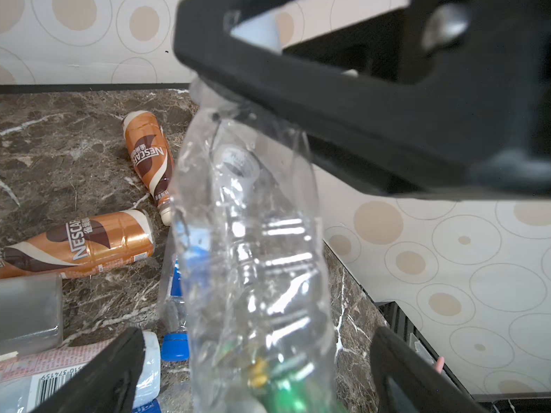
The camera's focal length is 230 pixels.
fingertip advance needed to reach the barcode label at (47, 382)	1.7 inches
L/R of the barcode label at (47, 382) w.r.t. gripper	left
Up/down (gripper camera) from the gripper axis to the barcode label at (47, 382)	down
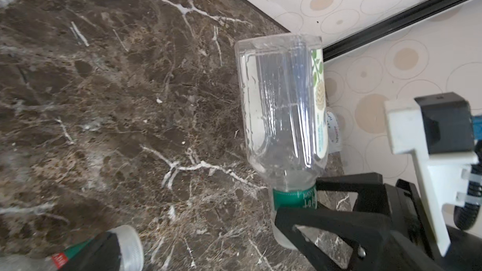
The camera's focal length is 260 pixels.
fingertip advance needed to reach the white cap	2.9 inches
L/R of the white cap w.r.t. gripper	left
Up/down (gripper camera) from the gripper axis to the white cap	down
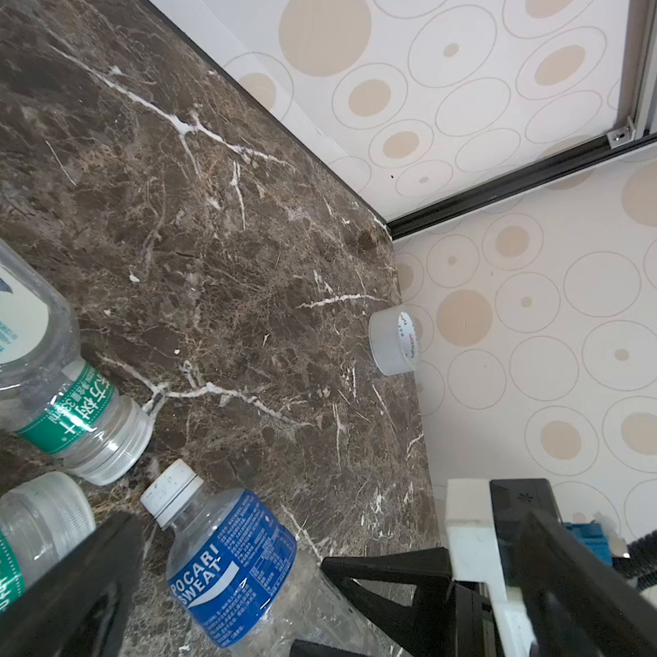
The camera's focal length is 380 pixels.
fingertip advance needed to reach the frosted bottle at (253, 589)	2.3 inches
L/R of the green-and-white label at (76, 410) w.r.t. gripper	left
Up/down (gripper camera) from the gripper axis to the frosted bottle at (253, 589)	down
